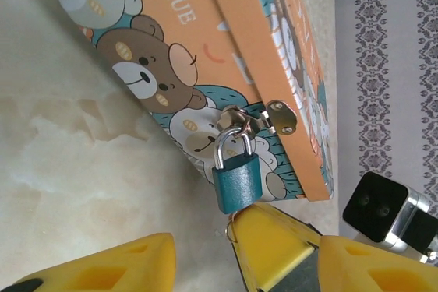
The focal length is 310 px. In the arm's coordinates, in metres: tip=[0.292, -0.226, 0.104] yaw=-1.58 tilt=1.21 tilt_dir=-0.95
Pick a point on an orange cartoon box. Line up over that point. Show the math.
Orange cartoon box: at (234, 19)
Spot straight below the gripper: (58, 227)
Gap right in the image: about 0.005 m
Gap up in the image: about 0.079 m
Image right, in the arm's axes = (cos(yaw), sin(yaw)) = (cos(-1.58), sin(-1.58)) = (-0.009, -1.000)
Image up, in the arm's axes = (-sin(yaw), cos(yaw)) = (1.000, -0.009)
Move = gap right * image right + gap up * image up = 0.005 * (-0.009, -1.000) + 0.079 * (1.000, -0.009) = (0.079, -0.006) m
Target = tip + move = (0.292, -0.226) + (0.079, -0.006) = (0.371, -0.232) m
Distance to move = sqrt(0.079^2 + (-0.006)^2) = 0.079 m
Already lined up (within 0.02 m)? 0.079 >= 0.02, so no
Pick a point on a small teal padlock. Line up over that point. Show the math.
Small teal padlock: at (238, 178)
Spot straight below the gripper: (58, 227)
Gap right in the image: about 0.045 m
Gap up in the image: about 0.021 m
Image right, in the arm's axes = (cos(yaw), sin(yaw)) = (cos(-1.58), sin(-1.58)) = (-0.009, -1.000)
Image up, in the arm's axes = (-sin(yaw), cos(yaw)) = (1.000, -0.009)
Move = gap right * image right + gap up * image up = 0.045 * (-0.009, -1.000) + 0.021 * (1.000, -0.009) = (0.021, -0.045) m
Target = tip + move = (0.292, -0.226) + (0.021, -0.045) = (0.313, -0.271) m
Distance to move = sqrt(0.021^2 + (-0.045)^2) = 0.050 m
Already lined up (within 0.02 m)? 0.050 >= 0.02, so no
